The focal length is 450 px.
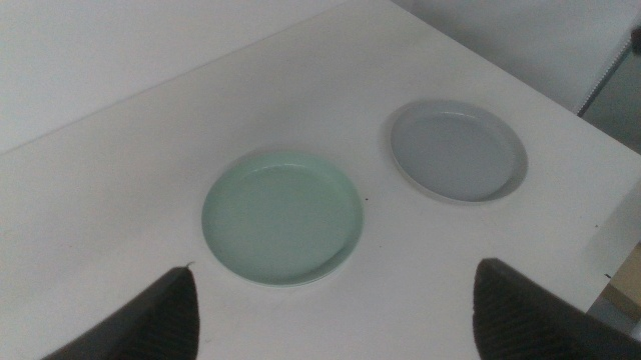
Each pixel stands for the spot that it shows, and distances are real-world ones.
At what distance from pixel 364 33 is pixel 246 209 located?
40.8 centimetres

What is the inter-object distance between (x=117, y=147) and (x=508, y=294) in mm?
590

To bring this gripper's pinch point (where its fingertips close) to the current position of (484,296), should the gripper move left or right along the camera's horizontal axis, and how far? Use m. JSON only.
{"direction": "right", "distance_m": 0.035}

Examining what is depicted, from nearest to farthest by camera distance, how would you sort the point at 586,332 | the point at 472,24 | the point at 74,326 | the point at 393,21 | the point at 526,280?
the point at 586,332, the point at 526,280, the point at 74,326, the point at 393,21, the point at 472,24

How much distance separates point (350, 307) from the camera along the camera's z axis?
479 mm

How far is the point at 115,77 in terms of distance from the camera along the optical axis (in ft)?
2.021

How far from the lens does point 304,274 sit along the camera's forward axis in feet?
1.619

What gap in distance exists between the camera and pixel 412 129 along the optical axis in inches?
25.29

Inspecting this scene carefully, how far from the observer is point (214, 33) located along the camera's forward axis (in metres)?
0.681

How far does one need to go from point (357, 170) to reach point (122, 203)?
0.290 m

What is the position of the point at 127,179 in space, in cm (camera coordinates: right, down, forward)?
(-24.5, -0.4, 56.5)

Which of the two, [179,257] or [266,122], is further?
[266,122]

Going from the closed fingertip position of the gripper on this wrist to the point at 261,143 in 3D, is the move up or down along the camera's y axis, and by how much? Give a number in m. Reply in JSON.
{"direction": "up", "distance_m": 0.081}

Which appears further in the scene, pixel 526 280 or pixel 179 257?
pixel 179 257

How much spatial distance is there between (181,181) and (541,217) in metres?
0.449

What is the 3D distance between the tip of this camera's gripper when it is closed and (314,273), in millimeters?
381

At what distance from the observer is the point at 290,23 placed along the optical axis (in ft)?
2.551

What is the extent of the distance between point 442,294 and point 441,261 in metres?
0.040

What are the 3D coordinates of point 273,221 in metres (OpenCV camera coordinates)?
(-0.061, 0.046, 0.532)

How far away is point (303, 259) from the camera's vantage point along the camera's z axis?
0.504m

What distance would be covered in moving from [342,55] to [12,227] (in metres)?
0.513

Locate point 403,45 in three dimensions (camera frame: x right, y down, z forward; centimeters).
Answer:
(13.1, -23.1, 76.7)

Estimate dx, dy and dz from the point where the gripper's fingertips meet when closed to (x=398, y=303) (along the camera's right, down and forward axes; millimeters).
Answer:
(74, 101, 367)

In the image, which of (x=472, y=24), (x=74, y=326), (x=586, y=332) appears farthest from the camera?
(x=472, y=24)

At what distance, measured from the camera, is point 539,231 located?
0.552m

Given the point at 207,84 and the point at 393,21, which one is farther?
the point at 393,21

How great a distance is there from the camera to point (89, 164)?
1.889 feet
